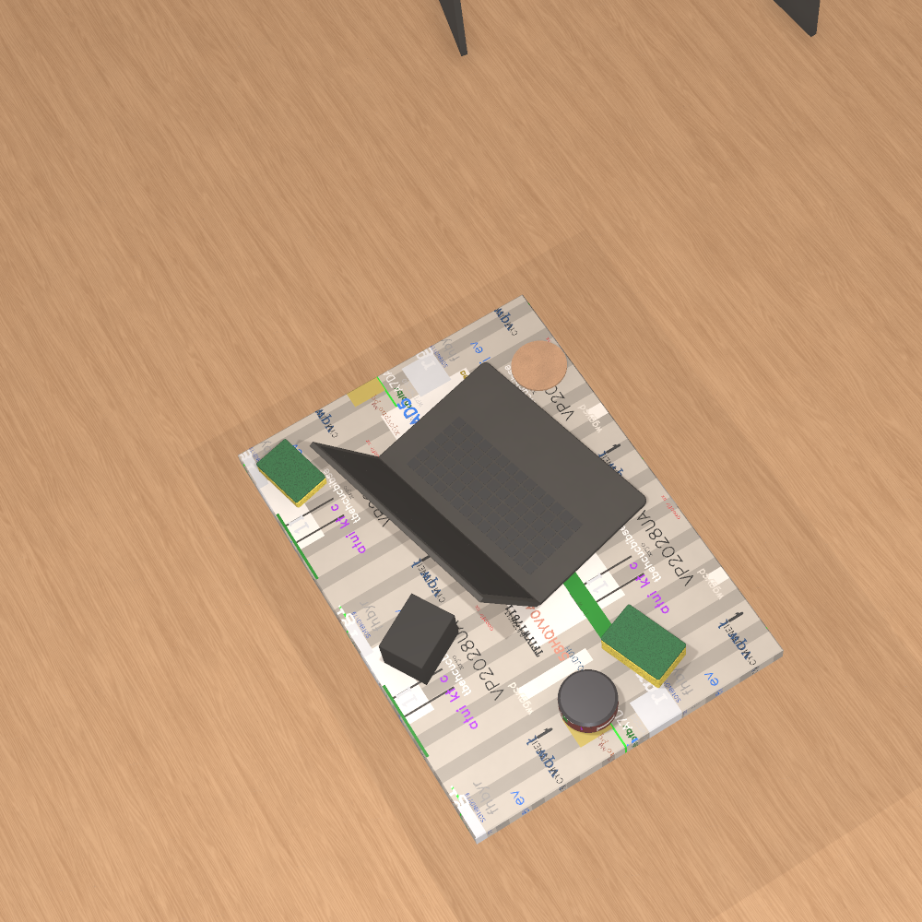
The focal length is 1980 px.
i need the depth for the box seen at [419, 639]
2.79 m

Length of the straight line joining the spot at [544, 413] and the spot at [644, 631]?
0.39 m

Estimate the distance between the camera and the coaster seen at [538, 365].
3.05 m

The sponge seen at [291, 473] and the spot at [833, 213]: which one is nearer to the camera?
the sponge seen at [291, 473]

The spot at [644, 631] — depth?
2.80 m

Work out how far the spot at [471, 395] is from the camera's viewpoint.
3.02 m

